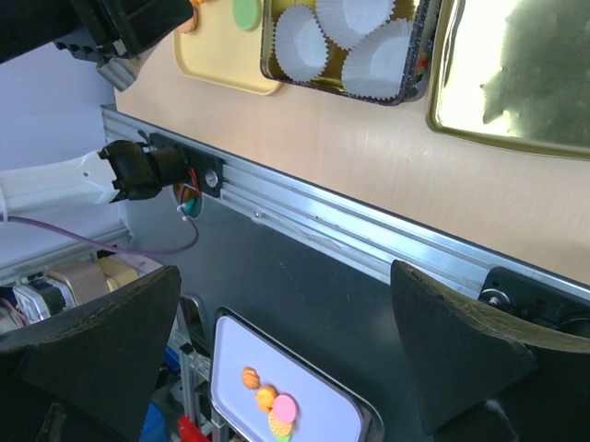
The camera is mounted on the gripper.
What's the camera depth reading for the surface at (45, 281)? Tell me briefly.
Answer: Somewhere near 74.1 centimetres.
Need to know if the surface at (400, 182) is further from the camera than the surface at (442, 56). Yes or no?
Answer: yes
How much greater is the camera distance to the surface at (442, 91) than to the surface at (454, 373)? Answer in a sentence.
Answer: It's 24.6 centimetres deeper.
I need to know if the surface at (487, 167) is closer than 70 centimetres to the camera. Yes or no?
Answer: yes
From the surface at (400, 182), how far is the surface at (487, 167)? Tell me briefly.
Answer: Just about 8.9 centimetres.
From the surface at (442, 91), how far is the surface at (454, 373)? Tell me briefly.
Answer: Roughly 30.8 centimetres in a straight line.
